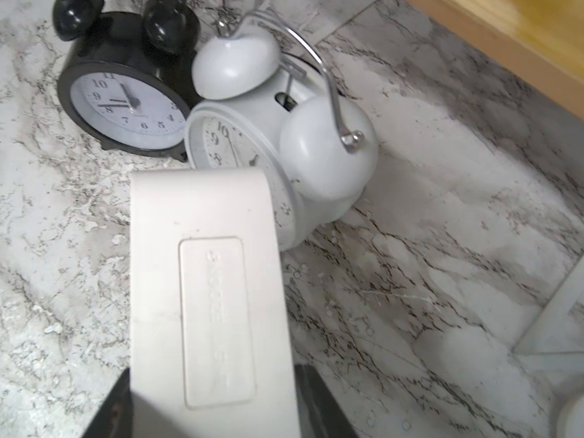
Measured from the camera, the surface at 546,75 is sixteen centimetres away.
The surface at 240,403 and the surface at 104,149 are twenty-six centimetres apart.
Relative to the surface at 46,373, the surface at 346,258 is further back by seven centimetres.
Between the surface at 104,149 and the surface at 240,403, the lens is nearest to the surface at 240,403.
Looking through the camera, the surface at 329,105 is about seventeen centimetres away.
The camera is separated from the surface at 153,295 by nine centimetres.
